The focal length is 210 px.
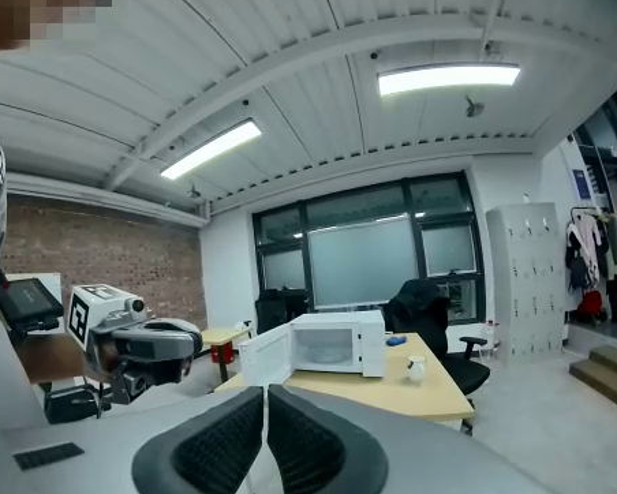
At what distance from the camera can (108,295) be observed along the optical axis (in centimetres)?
18.0

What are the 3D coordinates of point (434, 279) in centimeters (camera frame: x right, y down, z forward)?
(190.6, 41.7, 295.1)

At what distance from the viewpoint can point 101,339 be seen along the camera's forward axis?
139 mm

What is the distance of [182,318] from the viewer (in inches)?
120.13

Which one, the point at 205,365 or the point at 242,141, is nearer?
the point at 242,141

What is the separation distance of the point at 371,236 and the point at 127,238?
149.67 inches

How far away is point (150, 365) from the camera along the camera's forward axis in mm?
173

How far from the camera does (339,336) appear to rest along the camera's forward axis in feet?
3.332

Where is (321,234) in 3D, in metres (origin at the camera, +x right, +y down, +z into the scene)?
(0.223, -0.224, 3.619)

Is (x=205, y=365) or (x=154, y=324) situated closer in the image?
(x=154, y=324)

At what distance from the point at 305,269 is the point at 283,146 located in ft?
6.350

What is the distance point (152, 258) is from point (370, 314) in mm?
3302

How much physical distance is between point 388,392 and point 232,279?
133.09 inches

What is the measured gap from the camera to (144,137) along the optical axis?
1754 mm

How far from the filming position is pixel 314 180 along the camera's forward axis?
3253 millimetres

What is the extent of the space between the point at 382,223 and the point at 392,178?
28.09 inches

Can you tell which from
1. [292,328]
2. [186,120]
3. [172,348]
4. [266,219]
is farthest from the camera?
[266,219]

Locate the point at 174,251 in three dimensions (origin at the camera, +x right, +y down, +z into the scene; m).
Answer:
(-2.369, 0.013, 3.202)

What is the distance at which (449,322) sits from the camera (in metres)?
2.819

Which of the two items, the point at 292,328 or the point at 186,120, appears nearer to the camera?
the point at 292,328

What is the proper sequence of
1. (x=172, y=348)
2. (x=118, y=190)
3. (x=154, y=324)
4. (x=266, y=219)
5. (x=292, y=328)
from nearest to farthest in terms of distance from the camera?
1. (x=172, y=348)
2. (x=154, y=324)
3. (x=292, y=328)
4. (x=118, y=190)
5. (x=266, y=219)

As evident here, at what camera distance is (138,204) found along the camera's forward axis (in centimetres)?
233.0

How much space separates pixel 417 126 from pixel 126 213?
13.799ft
